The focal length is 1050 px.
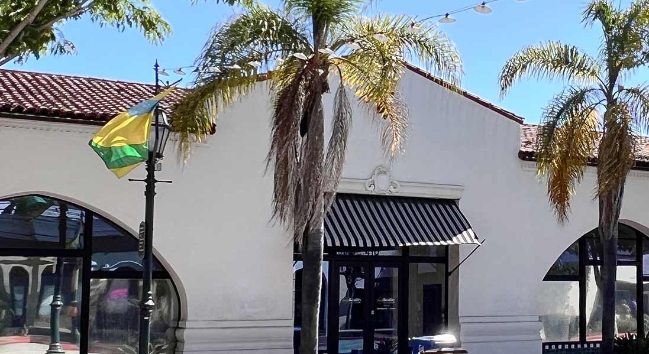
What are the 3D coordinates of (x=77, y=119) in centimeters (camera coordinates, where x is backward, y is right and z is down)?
(-1947, -435, -105)

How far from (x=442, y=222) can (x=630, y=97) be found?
185 inches

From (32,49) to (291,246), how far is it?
21.8ft

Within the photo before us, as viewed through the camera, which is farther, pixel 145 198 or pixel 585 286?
pixel 585 286

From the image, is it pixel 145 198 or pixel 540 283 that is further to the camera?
pixel 540 283

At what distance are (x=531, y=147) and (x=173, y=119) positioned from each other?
980cm

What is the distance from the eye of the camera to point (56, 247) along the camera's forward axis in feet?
64.9

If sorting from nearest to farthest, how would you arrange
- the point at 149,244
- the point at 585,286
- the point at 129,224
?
the point at 149,244 < the point at 129,224 < the point at 585,286

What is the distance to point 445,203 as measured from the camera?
73.9 ft

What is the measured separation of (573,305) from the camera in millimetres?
24221

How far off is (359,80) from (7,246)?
6.91 m

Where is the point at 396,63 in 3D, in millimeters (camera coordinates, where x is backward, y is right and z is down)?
(-17499, 1190, -1893)

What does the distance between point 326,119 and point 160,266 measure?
4.42m

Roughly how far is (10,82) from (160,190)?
145 inches

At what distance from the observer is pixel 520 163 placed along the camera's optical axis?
23.5 meters

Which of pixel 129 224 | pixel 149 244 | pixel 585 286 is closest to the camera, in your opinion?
pixel 149 244

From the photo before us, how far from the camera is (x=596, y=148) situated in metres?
20.9

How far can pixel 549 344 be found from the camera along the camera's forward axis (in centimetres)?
2382

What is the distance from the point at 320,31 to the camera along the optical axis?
1755cm

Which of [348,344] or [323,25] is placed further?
[348,344]

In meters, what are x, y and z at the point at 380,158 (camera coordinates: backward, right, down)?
(-21.85, 1.17, -0.38)

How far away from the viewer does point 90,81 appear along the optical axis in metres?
22.4

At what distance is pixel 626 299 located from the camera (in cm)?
2488
